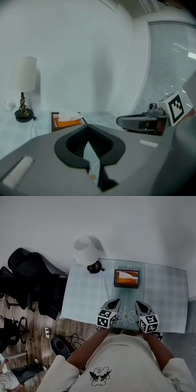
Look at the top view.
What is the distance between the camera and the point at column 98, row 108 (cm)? 72.9 cm
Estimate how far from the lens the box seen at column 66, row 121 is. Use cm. 28.5 cm
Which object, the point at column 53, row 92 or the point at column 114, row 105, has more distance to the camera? The point at column 114, row 105
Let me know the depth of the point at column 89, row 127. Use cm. 9.3 cm
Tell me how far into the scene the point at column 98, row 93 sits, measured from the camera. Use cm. 62.5 cm
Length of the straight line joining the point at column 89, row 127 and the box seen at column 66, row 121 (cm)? 26.2 cm
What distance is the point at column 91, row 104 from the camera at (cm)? 63.4 cm
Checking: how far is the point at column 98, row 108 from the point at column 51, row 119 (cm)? 54.8 cm
